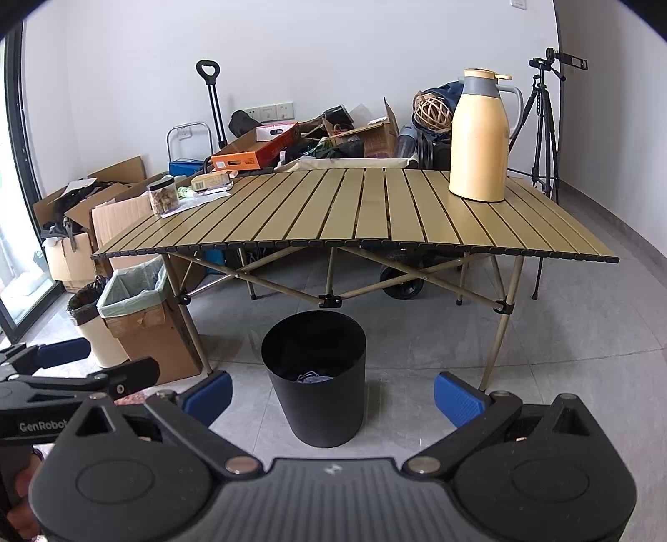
**Camera-to-pixel (200,99) range? Give it in centimeters.**
129.2 cm

**Camera-to-black round bin at (321,412) range? Give it in centimeters.**
61.2 cm

**Camera-to-slatted folding table at (354,217) range? Give it in centimeters.**
58.3 cm

**Camera-to-cream thermos at (479,141) range? Give it in centimeters.**
55.9 cm

**Camera-to-pixel (180,325) range? Give it in centimeters.**
85.3 cm

**Camera-to-pixel (437,177) range? Give it in centimeters.**
82.0 cm

**How far off is pixel (244,180) from whoever took this picture? Give it in centimeters.**
95.4 cm

**Give the depth of pixel (520,205) relative to the camera. Give it in centimeters.**
62.3 cm

